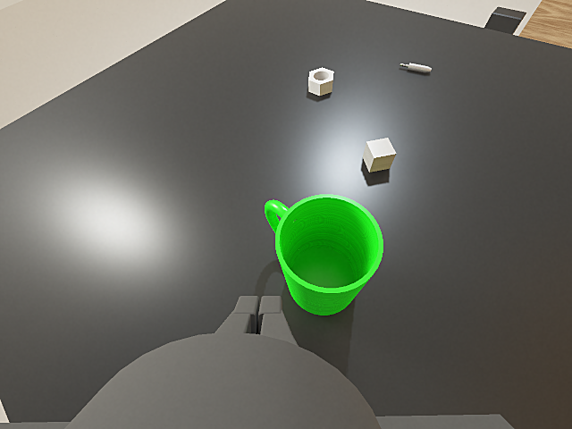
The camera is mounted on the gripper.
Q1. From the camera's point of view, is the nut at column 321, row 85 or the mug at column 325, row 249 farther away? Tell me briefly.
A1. the nut

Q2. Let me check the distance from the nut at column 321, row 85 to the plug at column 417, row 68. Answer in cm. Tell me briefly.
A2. Around 16.6 cm, point to point.

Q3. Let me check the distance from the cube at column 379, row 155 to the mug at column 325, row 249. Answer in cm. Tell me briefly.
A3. About 13.3 cm, straight-line.

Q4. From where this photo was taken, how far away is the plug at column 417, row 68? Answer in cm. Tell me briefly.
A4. 40.3 cm from the camera.

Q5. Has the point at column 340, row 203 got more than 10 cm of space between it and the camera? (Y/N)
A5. Y

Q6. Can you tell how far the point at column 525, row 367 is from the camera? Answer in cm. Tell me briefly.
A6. It's 20.7 cm away.

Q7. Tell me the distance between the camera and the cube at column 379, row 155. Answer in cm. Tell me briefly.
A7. Roughly 29.6 cm.

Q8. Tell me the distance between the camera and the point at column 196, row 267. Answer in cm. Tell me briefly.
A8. That's 27.6 cm.

